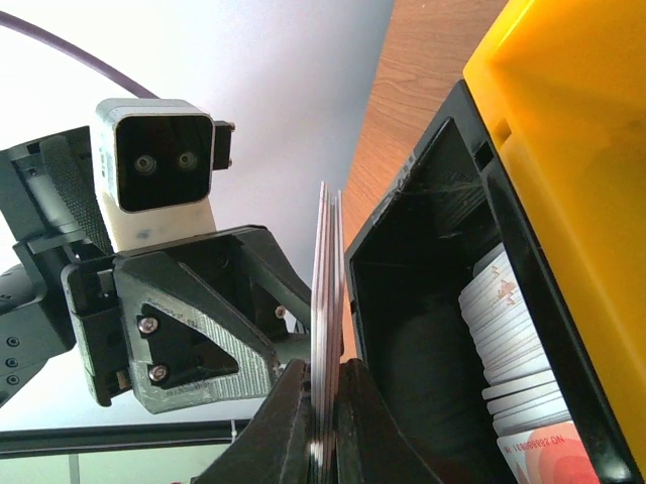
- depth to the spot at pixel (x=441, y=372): 0.198 meters
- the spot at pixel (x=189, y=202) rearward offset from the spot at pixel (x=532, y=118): 0.073 meters
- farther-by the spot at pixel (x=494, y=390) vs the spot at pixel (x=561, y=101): 0.066 meters
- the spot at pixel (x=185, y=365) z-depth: 0.163 meters
